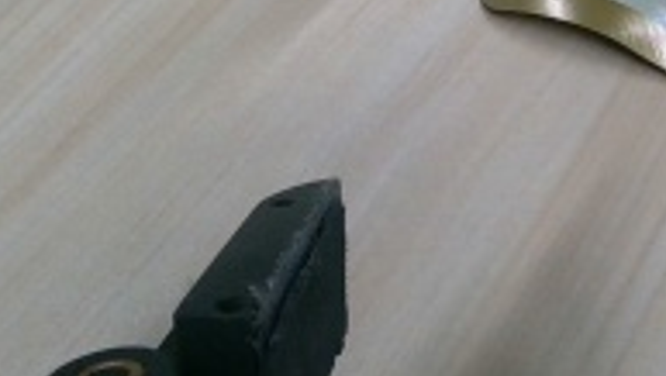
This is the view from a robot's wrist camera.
(1) Is point <122, 250> located more distant from the camera compared to point <201, 363>? True or false?
Solution: true
(2) Tell me the distance from the viewpoint to point <643, 319>.
Solution: around 13.8cm
(3) Could you work out the distance between point <201, 363> and point <122, 250>?
Solution: around 8.2cm
(4) Point <1, 346> — depth?
Solution: around 14.4cm
(5) What depth does the camera see point <612, 325> at?
Solution: around 13.8cm
(6) Checking: how far is point <540, 219> from my camera right now?
Solution: around 14.8cm
(7) Please tell me the depth of point <660, 94> as seen from the camera.
Solution: around 15.9cm
(8) I want to know how far point <643, 319> is from point <612, 325>.
Solution: around 0.7cm
